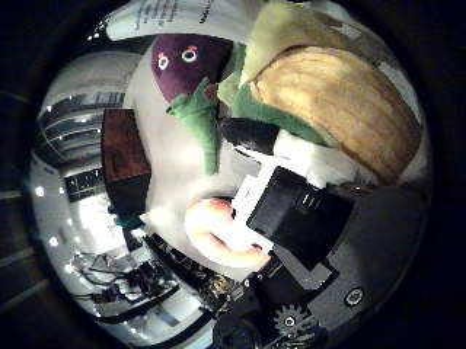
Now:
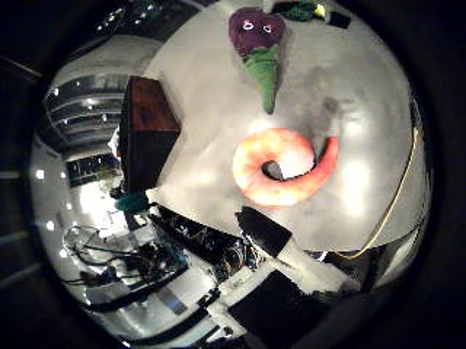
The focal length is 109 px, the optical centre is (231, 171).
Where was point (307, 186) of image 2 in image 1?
[248, 258]
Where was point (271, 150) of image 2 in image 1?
[207, 226]
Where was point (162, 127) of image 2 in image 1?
[133, 173]
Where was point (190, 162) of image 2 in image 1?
[162, 202]
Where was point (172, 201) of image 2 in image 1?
[158, 230]
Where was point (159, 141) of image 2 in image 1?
[133, 184]
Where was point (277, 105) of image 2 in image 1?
[220, 164]
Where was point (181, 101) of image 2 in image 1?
[147, 140]
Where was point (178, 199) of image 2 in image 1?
[162, 230]
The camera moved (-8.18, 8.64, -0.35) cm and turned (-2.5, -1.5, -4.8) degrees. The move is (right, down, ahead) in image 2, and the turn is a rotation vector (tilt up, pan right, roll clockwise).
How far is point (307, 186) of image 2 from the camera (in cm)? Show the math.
Same point in image 1: (248, 258)
Lens distortion: too large to triangulate
Estimated depth ~ 12.1 cm
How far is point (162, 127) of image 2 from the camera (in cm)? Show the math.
Same point in image 1: (133, 173)
Lens distortion: too large to triangulate
Estimated depth ~ 24.2 cm
